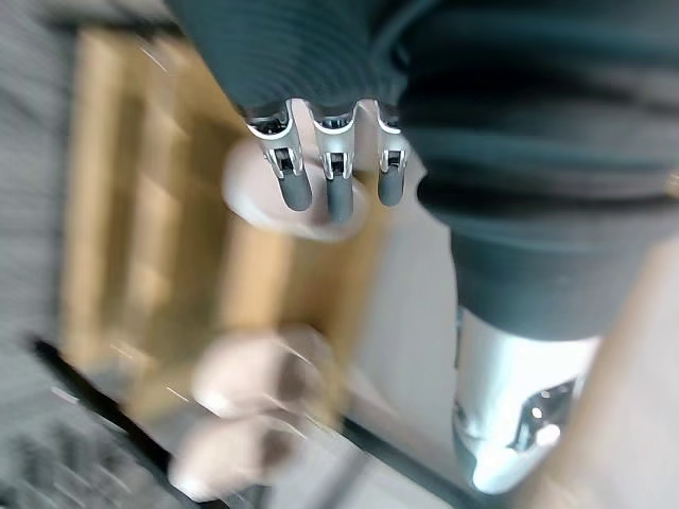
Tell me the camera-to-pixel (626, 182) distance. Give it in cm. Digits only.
6.2
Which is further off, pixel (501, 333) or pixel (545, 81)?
pixel (501, 333)
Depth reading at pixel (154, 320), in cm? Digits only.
47.1
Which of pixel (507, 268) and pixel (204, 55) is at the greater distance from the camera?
pixel (507, 268)
